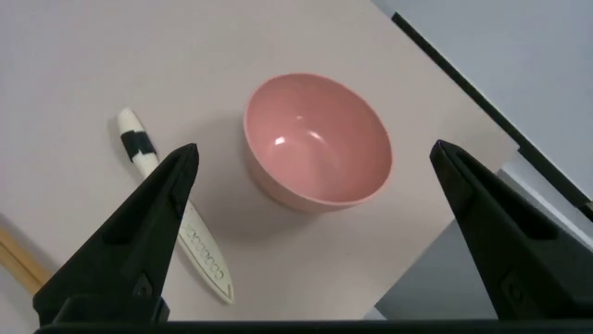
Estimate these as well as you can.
Prompt: I want to know how far the white utensil at <206, 255> is from the surface at <307, 219>. (Unit: m)
Response: 0.106 meters

Prompt: Report the depth value at the surface at <73, 243>. (Unit: m)
Response: 0.232 meters

Prompt: Depth comparison between the surface at <321, 278> and the wooden stick at <17, 252>: which is farther?
Response: the surface at <321, 278>

Prompt: More than 0.5 meters between the camera and the white utensil at <206, 255>?
Response: no

Prompt: For this image, determine the depth of the surface at <354, 66>. (Unit: m)
Response: 0.479 meters

Prompt: Is the surface at <175, 99> set back farther from the camera than the surface at <179, 205>?
Response: yes

Prompt: From the camera, how far is the surface at <307, 219> (m)?
Response: 0.308 meters

Prompt: how far away is the wooden stick at <17, 252> from the surface at <369, 206>
(Unit: m)
Response: 0.310 meters

